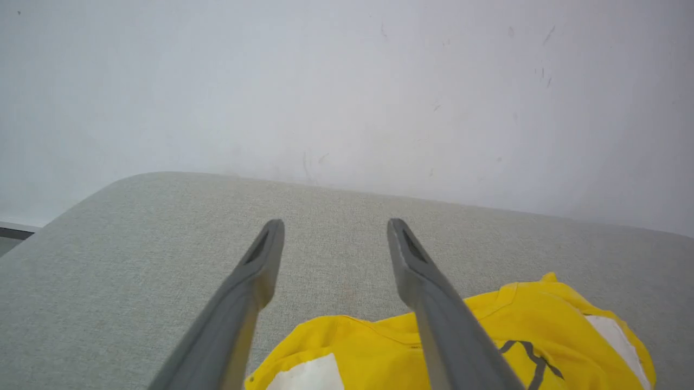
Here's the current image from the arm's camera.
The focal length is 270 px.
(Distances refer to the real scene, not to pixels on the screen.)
The distance of pixel (124, 228) from pixel (449, 25) is about 54.7 centimeters.
The distance of pixel (159, 235) from pixel (303, 52) is about 36.8 centimeters.
The distance of pixel (105, 99) from pixel (599, 32) is about 92.5 centimeters.
